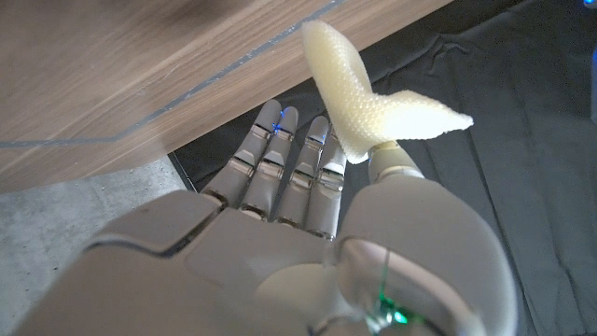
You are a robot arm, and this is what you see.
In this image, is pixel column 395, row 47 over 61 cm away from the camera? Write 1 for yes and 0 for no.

0

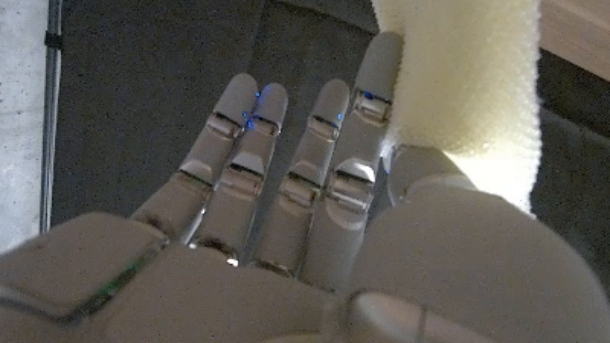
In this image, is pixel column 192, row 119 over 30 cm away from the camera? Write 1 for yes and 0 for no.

1

